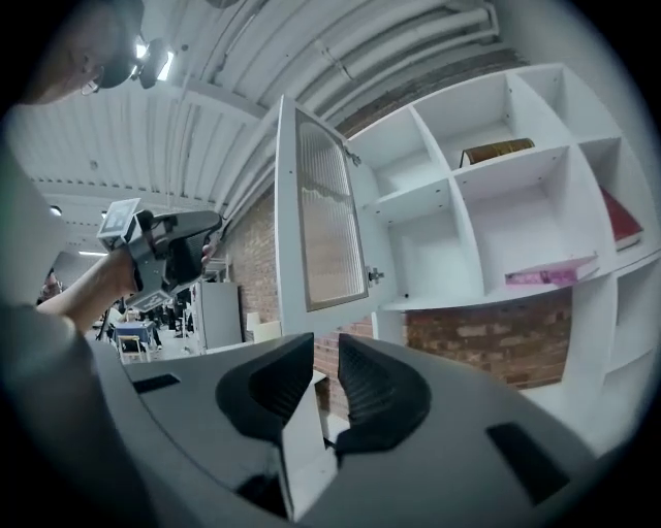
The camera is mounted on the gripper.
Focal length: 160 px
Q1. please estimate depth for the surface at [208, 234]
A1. Roughly 22.0 cm

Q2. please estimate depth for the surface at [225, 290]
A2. Roughly 191.6 cm

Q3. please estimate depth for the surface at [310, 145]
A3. Roughly 36.8 cm

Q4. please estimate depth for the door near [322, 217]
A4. Roughly 34.7 cm

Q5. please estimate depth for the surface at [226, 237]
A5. Roughly 289.0 cm

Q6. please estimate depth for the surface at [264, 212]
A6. Roughly 168.1 cm

